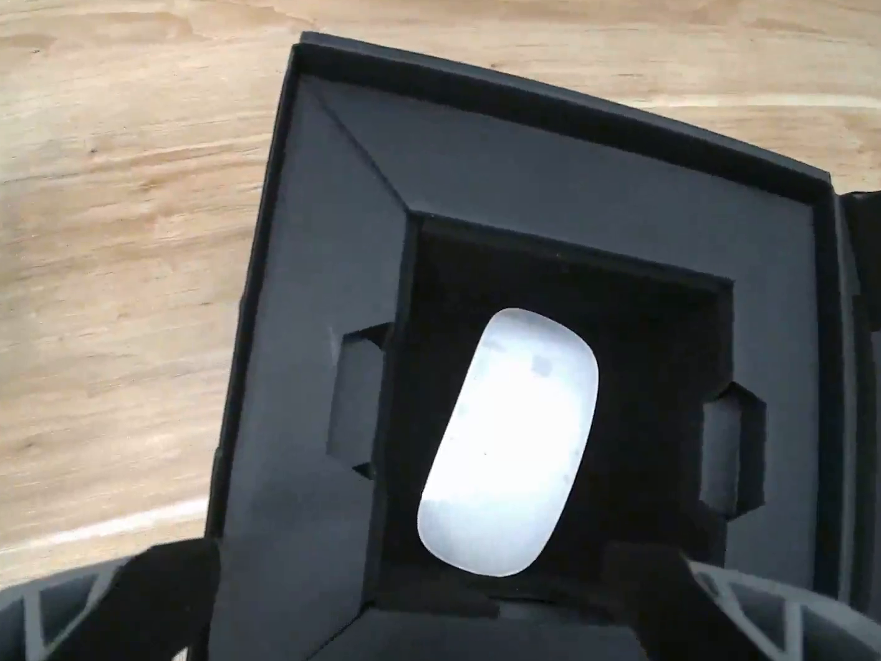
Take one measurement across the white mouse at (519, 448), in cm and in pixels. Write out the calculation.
Real size ≈ 5.7 cm
Endpoints: (448, 422), (577, 471)
Size in pixels = √((577 − 448)² + (471 − 422)²) = 138 px
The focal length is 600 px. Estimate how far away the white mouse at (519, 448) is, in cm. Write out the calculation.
Depth = focal length × real size / size in pixels = 600 × 5.7 / 138 = 24.8 cm
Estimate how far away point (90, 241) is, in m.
0.308
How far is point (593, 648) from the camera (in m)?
0.182
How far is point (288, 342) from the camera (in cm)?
17.7
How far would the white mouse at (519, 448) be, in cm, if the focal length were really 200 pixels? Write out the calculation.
Depth = focal length × real size / size in pixels = 200 × 5.7 / 138 = 8.3 cm
